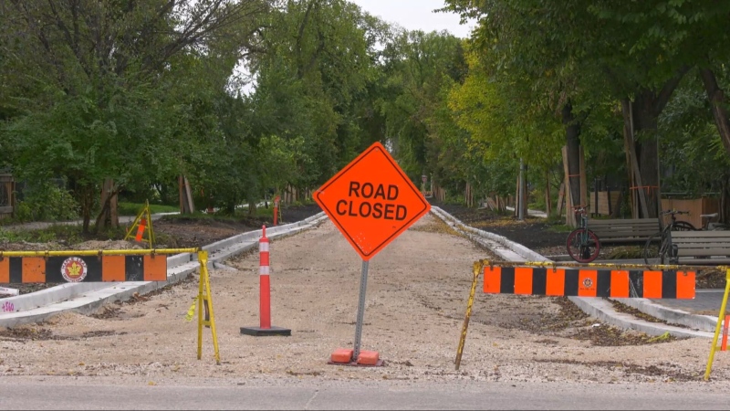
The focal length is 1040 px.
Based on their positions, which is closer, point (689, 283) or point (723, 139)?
point (689, 283)

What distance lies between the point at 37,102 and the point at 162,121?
10.5 feet

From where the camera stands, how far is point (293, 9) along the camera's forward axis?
158 ft

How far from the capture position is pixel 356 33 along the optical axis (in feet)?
179

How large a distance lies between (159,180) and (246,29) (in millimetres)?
5862

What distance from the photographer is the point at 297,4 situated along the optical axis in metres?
49.7

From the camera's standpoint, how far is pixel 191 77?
28453 millimetres

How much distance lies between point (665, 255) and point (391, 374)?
9.66 meters

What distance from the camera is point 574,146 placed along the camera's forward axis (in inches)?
1128

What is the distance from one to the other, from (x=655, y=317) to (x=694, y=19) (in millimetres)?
4569

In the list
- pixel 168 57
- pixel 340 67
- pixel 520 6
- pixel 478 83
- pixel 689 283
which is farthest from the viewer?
pixel 340 67

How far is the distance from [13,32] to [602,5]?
1338cm

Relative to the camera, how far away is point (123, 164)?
74.0 feet

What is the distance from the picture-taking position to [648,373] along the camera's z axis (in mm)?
9359

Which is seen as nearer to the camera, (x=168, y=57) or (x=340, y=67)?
(x=168, y=57)

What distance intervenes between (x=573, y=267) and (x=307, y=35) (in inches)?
1671

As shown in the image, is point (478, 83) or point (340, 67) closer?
point (478, 83)

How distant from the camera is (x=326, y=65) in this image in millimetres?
55594

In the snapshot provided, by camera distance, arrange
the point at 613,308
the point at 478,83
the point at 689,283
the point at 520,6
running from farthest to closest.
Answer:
the point at 478,83 → the point at 520,6 → the point at 613,308 → the point at 689,283

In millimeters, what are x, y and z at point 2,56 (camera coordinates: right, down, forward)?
(-8349, -3434, 23938)

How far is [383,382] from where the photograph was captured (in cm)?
856

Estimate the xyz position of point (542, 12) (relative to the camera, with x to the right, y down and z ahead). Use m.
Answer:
(3.02, -3.29, 17.70)

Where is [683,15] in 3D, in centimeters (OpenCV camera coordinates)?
(480, -286, 1564)
